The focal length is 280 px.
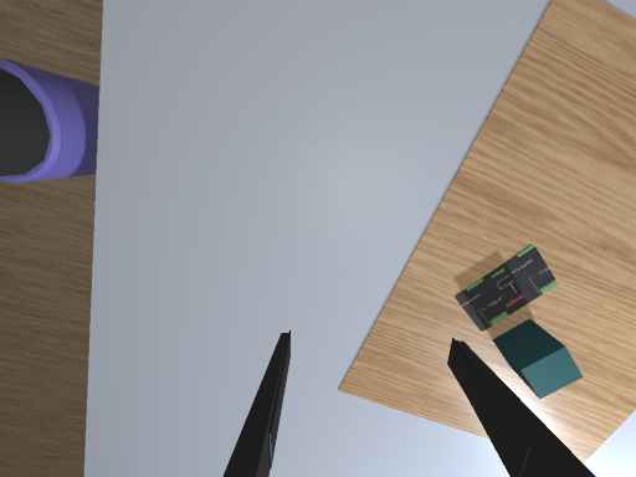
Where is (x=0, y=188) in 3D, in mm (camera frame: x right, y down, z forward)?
(-1030, -163, 900)

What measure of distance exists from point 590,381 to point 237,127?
0.454 metres

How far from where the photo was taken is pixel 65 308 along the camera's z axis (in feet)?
3.395

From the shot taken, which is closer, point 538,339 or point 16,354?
point 538,339

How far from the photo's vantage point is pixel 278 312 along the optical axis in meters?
0.280

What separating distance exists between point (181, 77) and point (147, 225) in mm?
129

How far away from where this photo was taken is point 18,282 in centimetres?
100.1

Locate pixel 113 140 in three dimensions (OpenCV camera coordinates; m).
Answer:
(-0.169, -0.081, 0.229)

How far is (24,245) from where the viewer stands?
95.9 cm

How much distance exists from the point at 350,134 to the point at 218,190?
0.124 meters

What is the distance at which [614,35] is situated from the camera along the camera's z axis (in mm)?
209

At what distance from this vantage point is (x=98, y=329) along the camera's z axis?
0.284 meters

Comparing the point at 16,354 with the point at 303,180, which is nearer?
the point at 303,180

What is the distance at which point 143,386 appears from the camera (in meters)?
0.306

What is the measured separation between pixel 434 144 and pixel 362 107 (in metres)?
0.068

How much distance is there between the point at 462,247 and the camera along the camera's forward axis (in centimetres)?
26.0
